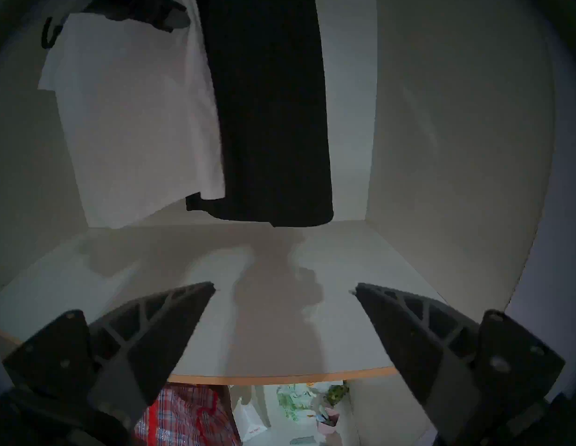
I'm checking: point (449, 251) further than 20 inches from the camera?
No.
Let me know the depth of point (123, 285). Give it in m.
0.435 meters.
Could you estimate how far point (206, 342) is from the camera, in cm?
31.5 centimeters.
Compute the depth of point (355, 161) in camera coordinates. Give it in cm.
68.8 centimeters.
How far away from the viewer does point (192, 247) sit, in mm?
600 millimeters.
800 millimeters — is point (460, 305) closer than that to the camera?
Yes.
